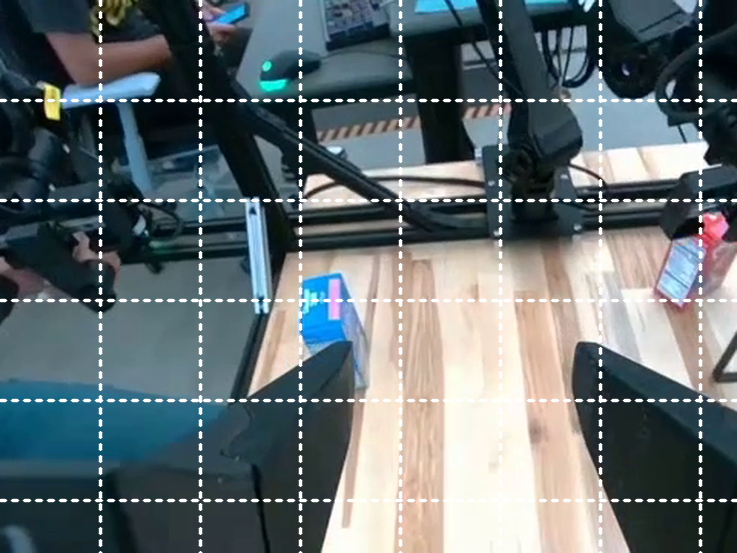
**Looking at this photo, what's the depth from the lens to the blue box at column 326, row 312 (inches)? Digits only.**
19.8

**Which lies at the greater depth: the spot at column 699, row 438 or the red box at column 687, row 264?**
red box at column 687, row 264

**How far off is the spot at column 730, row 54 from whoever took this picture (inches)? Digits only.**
13.0

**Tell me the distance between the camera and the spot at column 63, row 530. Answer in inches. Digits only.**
1.5

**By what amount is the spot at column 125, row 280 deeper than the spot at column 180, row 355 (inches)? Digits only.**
13.0

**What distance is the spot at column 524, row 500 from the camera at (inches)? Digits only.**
18.1

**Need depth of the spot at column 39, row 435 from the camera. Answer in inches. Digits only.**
27.5

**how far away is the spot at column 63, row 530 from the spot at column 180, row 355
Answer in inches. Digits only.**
74.1

